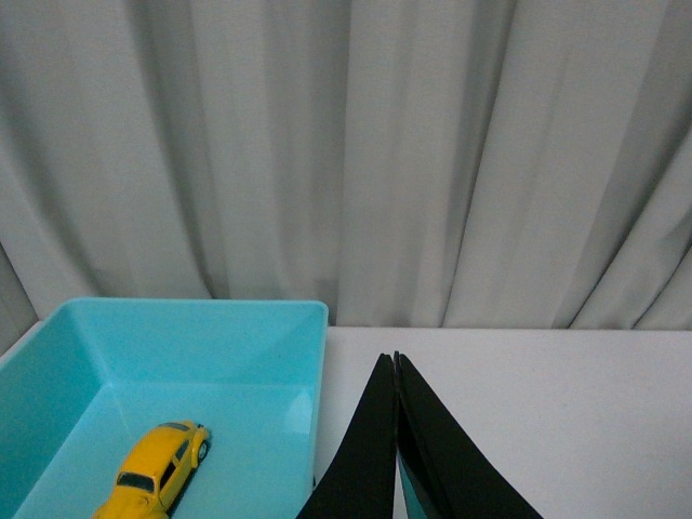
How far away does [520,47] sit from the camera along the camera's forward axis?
336 mm

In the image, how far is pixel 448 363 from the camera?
474 millimetres

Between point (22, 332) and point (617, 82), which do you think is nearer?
point (617, 82)

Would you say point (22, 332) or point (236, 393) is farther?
point (22, 332)

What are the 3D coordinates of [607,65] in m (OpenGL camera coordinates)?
(0.208, 0.159, -0.339)

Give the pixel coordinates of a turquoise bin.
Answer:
(308,358)

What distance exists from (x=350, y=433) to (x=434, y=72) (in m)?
0.34

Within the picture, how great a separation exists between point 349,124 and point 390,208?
92 mm

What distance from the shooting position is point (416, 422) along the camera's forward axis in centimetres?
7.5

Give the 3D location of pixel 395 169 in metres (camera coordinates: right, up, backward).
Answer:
(0.045, 0.089, -0.397)

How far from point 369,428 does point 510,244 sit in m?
0.41

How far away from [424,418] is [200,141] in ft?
1.28

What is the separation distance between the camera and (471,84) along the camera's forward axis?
0.37 m

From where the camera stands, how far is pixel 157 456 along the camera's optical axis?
0.32 meters

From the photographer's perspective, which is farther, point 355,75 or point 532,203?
point 532,203

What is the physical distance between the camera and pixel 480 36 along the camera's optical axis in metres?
0.35

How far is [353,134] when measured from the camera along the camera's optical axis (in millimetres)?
375

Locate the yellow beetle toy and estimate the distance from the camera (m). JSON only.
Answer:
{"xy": [151, 476], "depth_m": 0.310}

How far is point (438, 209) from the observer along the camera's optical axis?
425 millimetres
